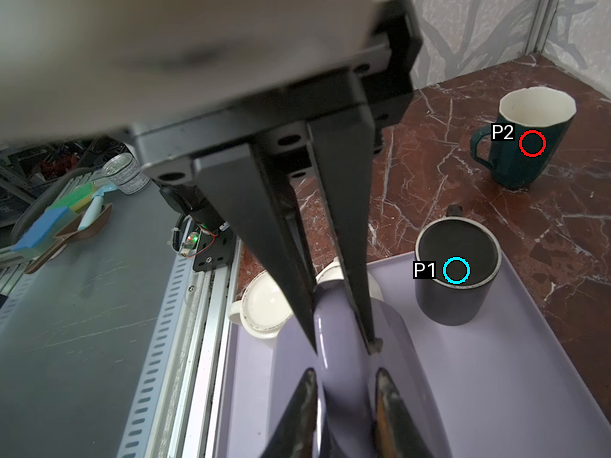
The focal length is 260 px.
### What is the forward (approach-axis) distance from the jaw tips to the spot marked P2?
0.280 m

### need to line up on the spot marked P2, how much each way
right by 0.239 m; up by 0.035 m

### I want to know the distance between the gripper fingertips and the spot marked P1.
0.188 m

